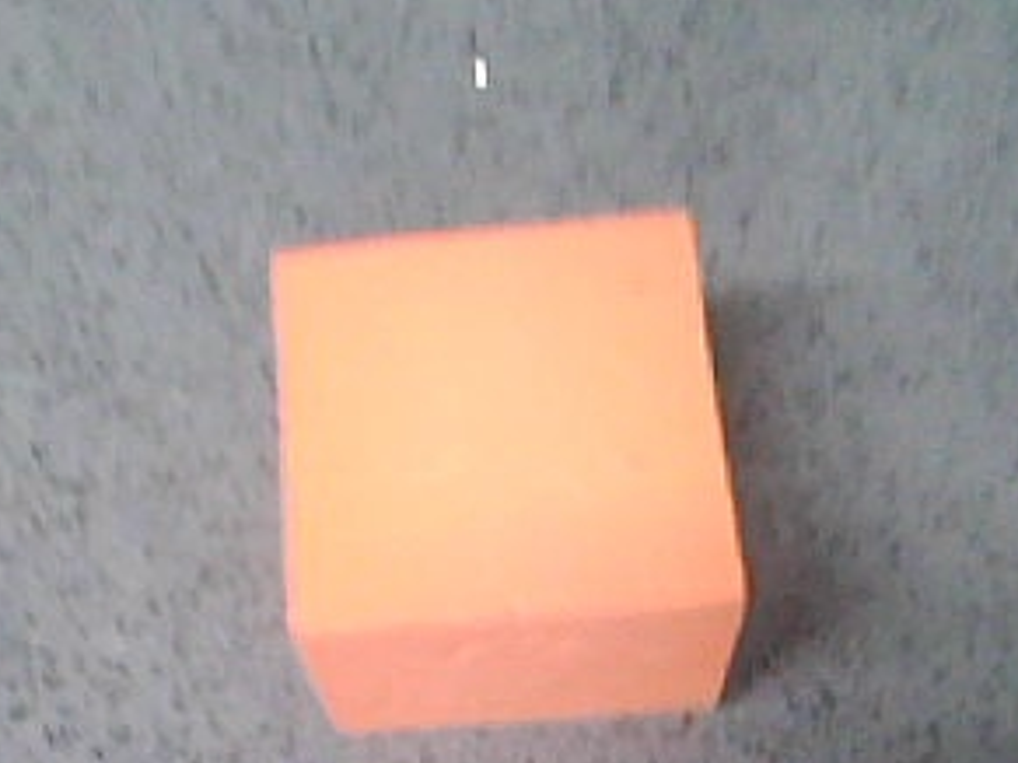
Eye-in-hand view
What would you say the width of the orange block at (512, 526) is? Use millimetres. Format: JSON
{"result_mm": 60}

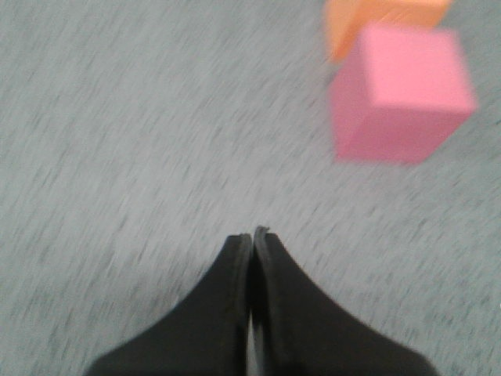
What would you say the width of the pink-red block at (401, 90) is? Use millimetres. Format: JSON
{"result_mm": 94}

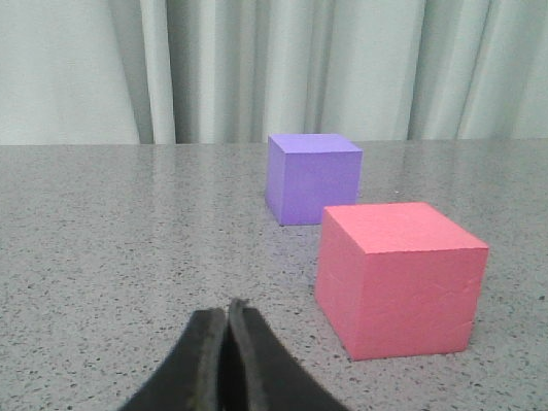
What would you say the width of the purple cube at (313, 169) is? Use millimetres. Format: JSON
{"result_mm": 76}

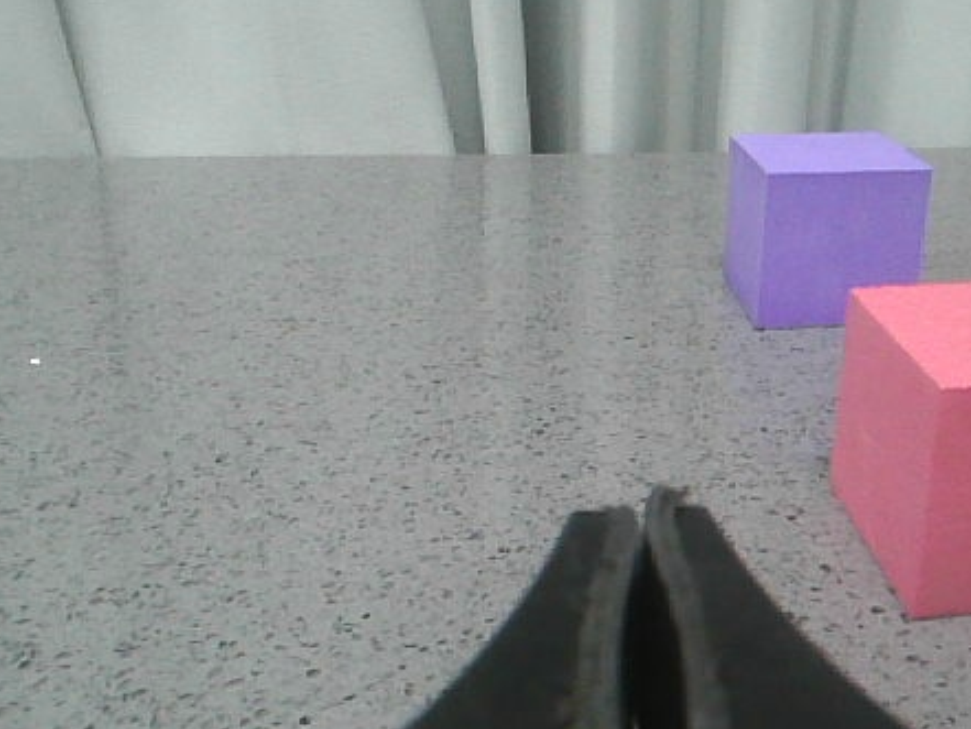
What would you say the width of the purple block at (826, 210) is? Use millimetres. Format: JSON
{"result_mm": 77}

